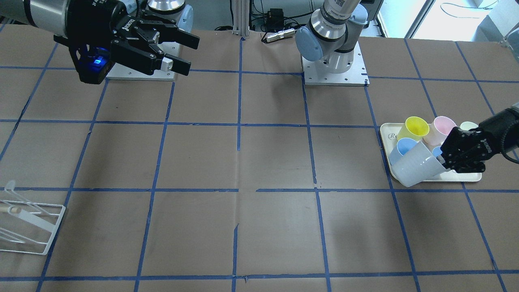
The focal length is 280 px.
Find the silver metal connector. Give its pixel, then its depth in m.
(282, 34), 1.172 m
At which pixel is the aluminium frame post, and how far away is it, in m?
(241, 27), 1.160 m
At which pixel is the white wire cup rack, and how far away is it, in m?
(26, 226), 0.769 m
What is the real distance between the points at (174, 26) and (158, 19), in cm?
3.0
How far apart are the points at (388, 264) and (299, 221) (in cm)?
26.2
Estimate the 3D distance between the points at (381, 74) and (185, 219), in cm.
90.5
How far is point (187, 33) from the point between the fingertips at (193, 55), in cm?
5.0
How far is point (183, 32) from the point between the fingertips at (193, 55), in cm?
5.3
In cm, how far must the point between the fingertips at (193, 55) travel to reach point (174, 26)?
6.7
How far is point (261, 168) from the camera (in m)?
0.892
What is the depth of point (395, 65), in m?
1.151
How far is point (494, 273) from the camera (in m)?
0.768
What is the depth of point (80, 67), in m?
0.438
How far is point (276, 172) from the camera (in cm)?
88.4
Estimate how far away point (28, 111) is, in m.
0.951
